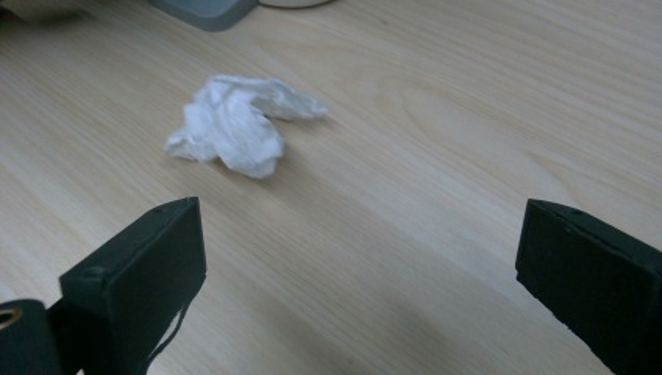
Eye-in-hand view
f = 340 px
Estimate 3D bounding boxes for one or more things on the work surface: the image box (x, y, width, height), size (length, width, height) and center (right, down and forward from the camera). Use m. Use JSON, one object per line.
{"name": "crumpled white tissue", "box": [164, 75, 162, 103], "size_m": [0.053, 0.052, 0.025], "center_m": [-0.038, -0.029, 0.153]}

